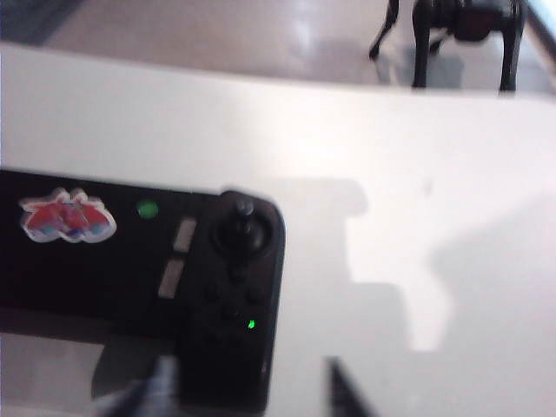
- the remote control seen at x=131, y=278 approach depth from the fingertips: 8 cm
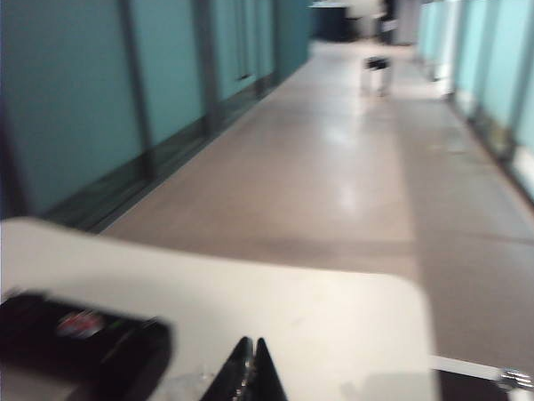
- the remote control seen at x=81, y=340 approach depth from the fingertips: 22 cm
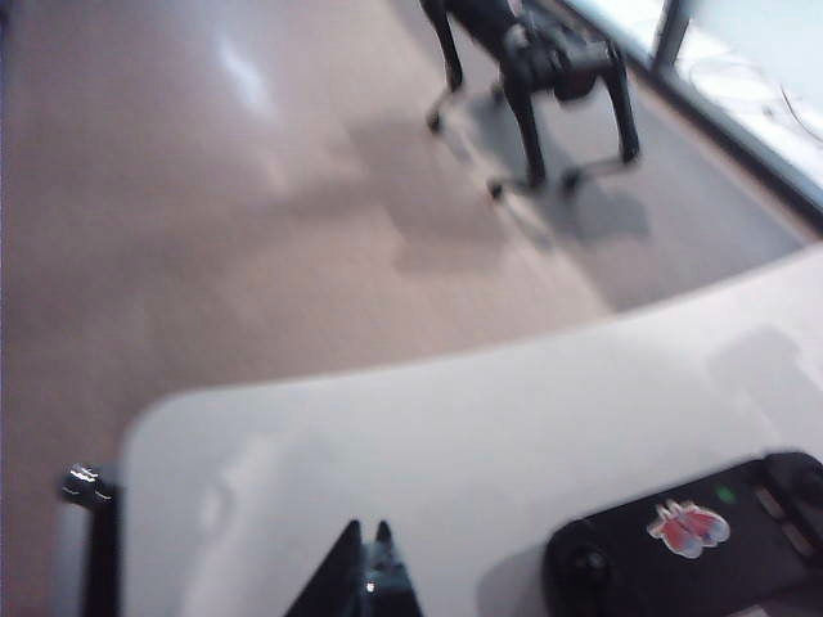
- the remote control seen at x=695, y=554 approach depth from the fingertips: 19 cm
